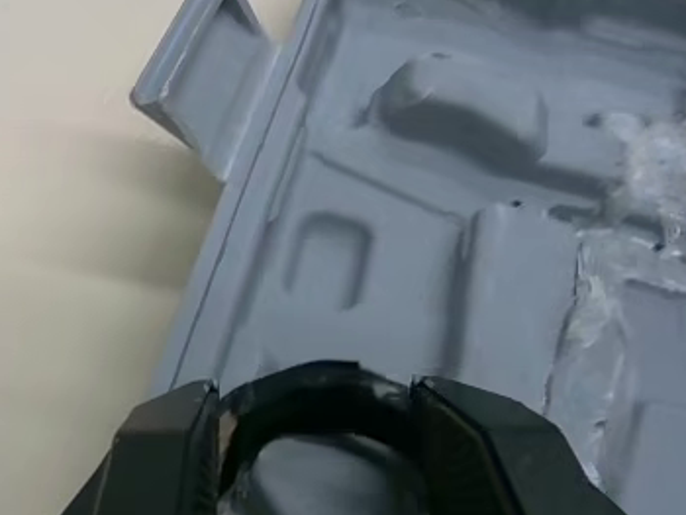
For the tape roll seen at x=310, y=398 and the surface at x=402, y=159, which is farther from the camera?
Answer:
The surface at x=402, y=159
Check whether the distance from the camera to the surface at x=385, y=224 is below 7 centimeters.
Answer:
No
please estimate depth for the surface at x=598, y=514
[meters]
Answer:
About 0.067 meters
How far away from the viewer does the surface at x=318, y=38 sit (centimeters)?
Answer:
About 16.9 centimeters
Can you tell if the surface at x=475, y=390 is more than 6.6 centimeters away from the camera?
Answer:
Yes
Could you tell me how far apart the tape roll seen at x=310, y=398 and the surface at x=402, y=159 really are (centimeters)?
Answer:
About 6.6 centimeters
